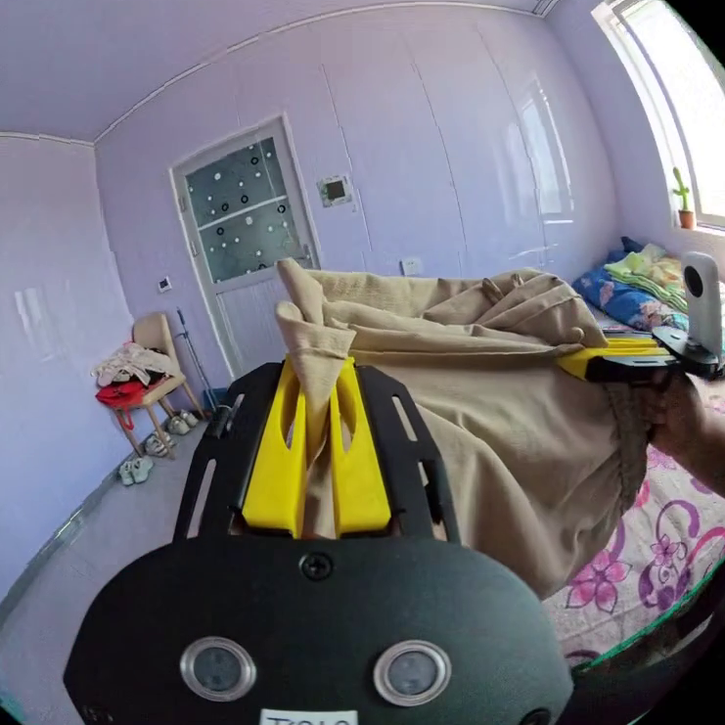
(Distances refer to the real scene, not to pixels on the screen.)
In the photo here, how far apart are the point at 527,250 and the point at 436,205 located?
2.105 ft

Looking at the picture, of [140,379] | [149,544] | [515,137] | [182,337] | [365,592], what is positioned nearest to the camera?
[365,592]

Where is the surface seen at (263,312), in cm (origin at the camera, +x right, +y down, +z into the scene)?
(-66.2, -33.7, 175.2)

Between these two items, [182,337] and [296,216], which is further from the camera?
[182,337]

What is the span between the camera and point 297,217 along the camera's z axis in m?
1.48

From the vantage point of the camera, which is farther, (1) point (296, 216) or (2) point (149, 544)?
(1) point (296, 216)

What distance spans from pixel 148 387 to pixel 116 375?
271 millimetres

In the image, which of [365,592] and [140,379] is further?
[140,379]

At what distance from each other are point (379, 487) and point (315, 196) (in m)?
1.70

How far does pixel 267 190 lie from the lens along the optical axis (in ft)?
4.67

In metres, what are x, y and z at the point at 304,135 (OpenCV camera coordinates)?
(-0.297, -1.337, 1.262)

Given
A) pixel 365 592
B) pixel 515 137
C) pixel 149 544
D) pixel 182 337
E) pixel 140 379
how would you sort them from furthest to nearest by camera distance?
pixel 182 337
pixel 140 379
pixel 515 137
pixel 149 544
pixel 365 592

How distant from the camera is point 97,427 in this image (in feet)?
4.47

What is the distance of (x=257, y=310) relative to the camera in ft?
5.75

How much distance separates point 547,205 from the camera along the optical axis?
53.40 inches

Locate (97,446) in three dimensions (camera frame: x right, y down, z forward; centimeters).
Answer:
(-188.7, 64.2, 133.3)

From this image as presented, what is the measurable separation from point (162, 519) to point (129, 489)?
533 millimetres

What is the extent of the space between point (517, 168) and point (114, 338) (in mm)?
3114

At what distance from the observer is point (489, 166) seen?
1296 mm

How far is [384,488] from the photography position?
0.07m

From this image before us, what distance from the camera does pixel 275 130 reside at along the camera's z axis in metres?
1.25

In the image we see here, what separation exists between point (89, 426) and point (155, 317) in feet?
3.23

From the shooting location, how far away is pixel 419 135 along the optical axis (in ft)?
4.09
